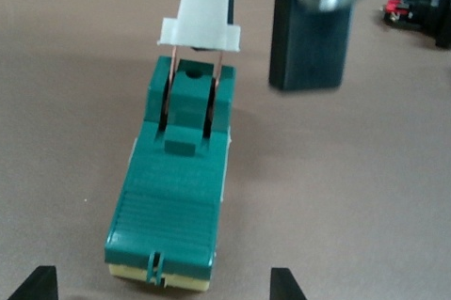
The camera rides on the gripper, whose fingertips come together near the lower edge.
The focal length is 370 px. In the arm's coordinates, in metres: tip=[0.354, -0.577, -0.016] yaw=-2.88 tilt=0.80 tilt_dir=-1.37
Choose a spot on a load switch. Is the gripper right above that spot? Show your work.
Load switch: pixel (169, 194)
Going straight down, the gripper lands at: (163, 288)
Gap right in the image ≈ 0.002 m
Gap up in the image ≈ 0.028 m
Image right, in the arm's axes = (cos(yaw), sin(yaw)) = (cos(-2.88), sin(-2.88)) = (-0.966, -0.259)
Image up, in the arm's axes = (-sin(yaw), cos(yaw)) = (0.259, -0.966)
Move = gap right × image right + gap up × image up = 0.002 × (-0.966, -0.259) + 0.028 × (0.259, -0.966) = (0.005, -0.028) m
Goal = tip + move = (0.354, -0.577) + (0.005, -0.028) = (0.359, -0.605) m
Length of the move = √(0.005² + (-0.028)²) = 0.028 m
Lined up (within 0.02 m)? 0.028 ≥ 0.02, so no
